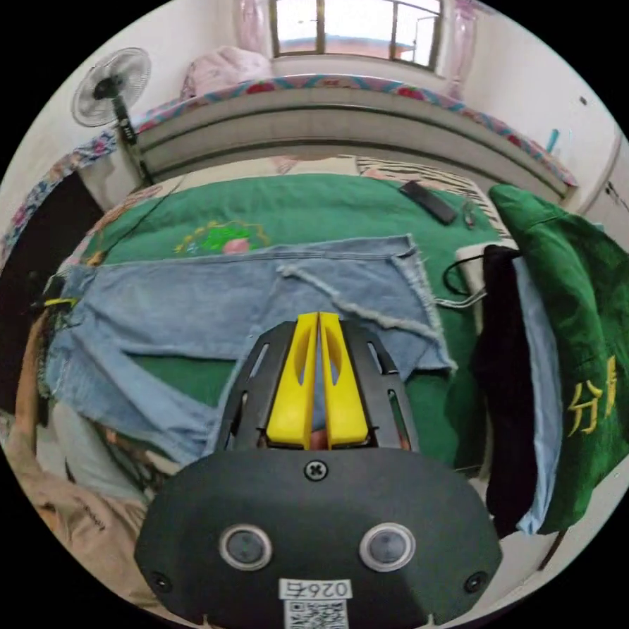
Find out if the jeans near [229, 301] is farther than 100cm from the camera
Write 1 for yes and 0 for no. Answer: 0
how far away is the remote near [426, 201] from the camera in this shot
[centimetres] Digits only. Answer: 54
How far is the remote near [426, 201] from the point at [252, 215]? [centimetres] Digits only. Answer: 58
Is the point at [381, 202] nearer to the camera than the point at [267, 259], or the other way round? Answer: point at [267, 259]
